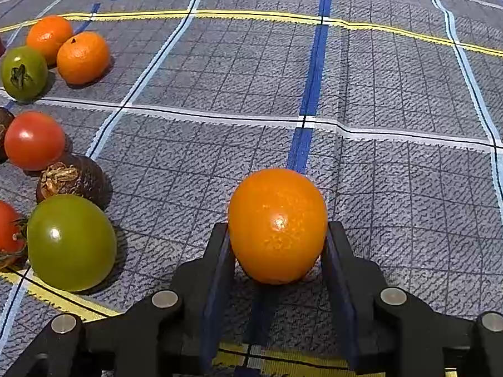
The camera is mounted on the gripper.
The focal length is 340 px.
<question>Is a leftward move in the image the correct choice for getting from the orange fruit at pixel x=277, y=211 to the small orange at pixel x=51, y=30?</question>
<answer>Yes</answer>
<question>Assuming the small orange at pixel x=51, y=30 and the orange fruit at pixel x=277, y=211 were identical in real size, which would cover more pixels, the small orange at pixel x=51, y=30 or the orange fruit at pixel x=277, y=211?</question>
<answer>The orange fruit</answer>
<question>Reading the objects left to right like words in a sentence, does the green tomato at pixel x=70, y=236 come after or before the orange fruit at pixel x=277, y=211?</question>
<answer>Before</answer>
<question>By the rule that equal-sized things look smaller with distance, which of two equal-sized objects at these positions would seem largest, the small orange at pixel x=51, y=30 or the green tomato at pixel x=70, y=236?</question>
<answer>The green tomato</answer>
